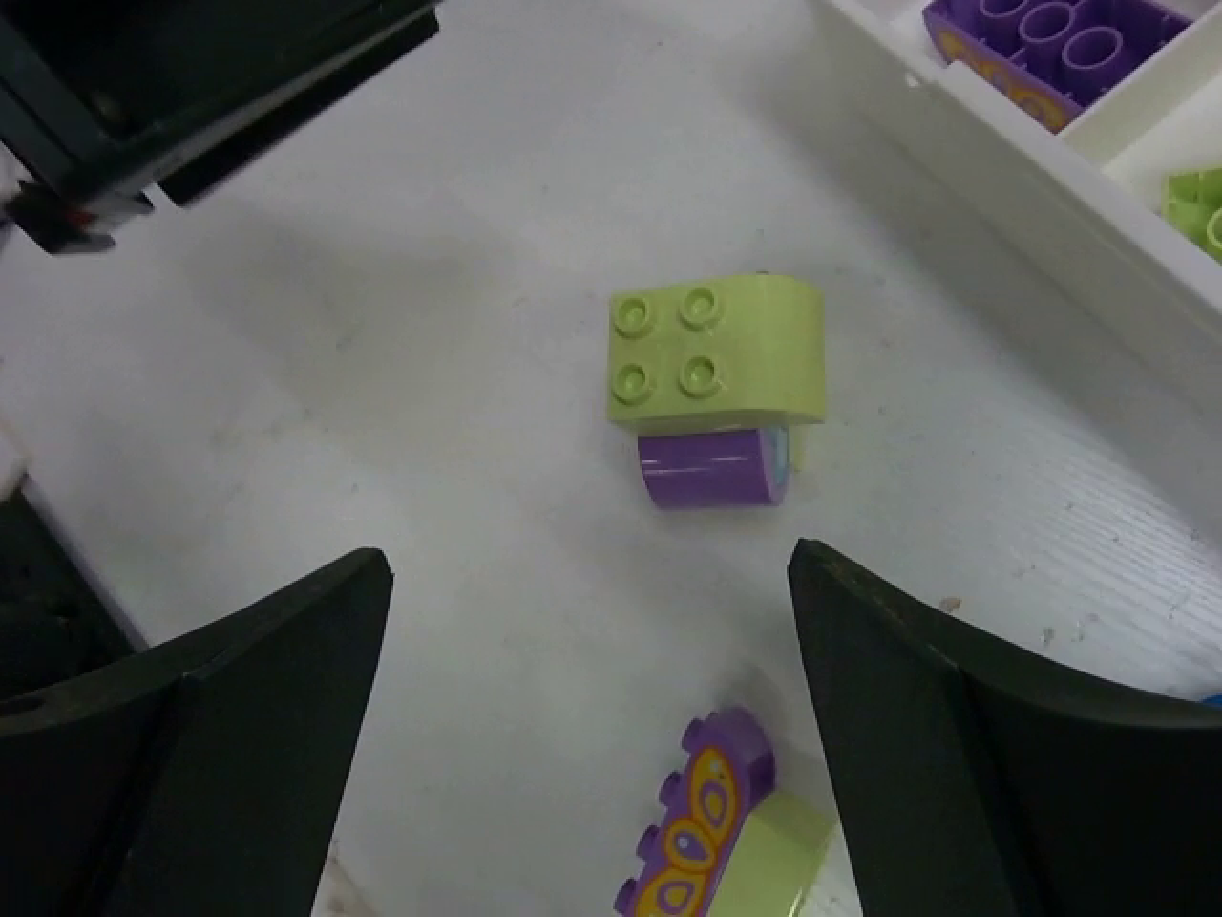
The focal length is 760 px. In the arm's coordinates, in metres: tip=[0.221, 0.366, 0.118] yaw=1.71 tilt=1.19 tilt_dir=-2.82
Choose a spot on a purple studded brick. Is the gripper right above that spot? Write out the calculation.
Purple studded brick: at (732, 730)
Where the gripper would land: (722, 602)
Offset right in the picture: about 0.007 m
Offset up in the picture: about -0.036 m
Picture right, in the arm's axes = (cos(yaw), sin(yaw)) = (cos(1.71), sin(1.71)) = (-0.139, 0.990)
Picture up, in the arm's axes = (-sin(yaw), cos(yaw)) = (-0.990, -0.139)
Move = offset right * picture right + offset up * picture up = 0.007 * (-0.139, 0.990) + (-0.036) * (-0.990, -0.139) = (0.035, 0.012) m
New position = tip + move = (0.221, 0.366) + (0.035, 0.012) = (0.256, 0.378) m
Length of the move = sqrt(0.035^2 + 0.012^2) = 0.037 m
Lined up (within 0.02 m)? 0.037 >= 0.02, so no
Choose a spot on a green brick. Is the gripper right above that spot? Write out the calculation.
Green brick: at (711, 354)
Where the gripper would land: (722, 602)
Offset right in the picture: about 0.023 m
Offset up in the picture: about 0.045 m
Picture right, in the arm's axes = (cos(yaw), sin(yaw)) = (cos(1.71), sin(1.71)) = (-0.139, 0.990)
Picture up, in the arm's axes = (-sin(yaw), cos(yaw)) = (-0.990, -0.139)
Move = offset right * picture right + offset up * picture up = 0.023 * (-0.139, 0.990) + 0.045 * (-0.990, -0.139) = (-0.048, 0.017) m
New position = tip + move = (0.221, 0.366) + (-0.048, 0.017) = (0.173, 0.383) m
Length of the move = sqrt((-0.048)^2 + 0.017^2) = 0.051 m
Lined up (within 0.02 m)? 0.051 >= 0.02, so no
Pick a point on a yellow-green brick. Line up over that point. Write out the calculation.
Yellow-green brick: at (778, 854)
Where the gripper would land: (722, 602)
Offset right in the picture: about 0.019 m
Offset up in the picture: about -0.065 m
Picture right, in the arm's axes = (cos(yaw), sin(yaw)) = (cos(1.71), sin(1.71)) = (-0.139, 0.990)
Picture up, in the arm's axes = (-sin(yaw), cos(yaw)) = (-0.990, -0.139)
Move = offset right * picture right + offset up * picture up = 0.019 * (-0.139, 0.990) + (-0.065) * (-0.990, -0.139) = (0.062, 0.028) m
New position = tip + move = (0.221, 0.366) + (0.062, 0.028) = (0.283, 0.394) m
Length of the move = sqrt(0.062^2 + 0.028^2) = 0.068 m
Lined up before the move (within 0.02 m)? 0.068 >= 0.02, so no
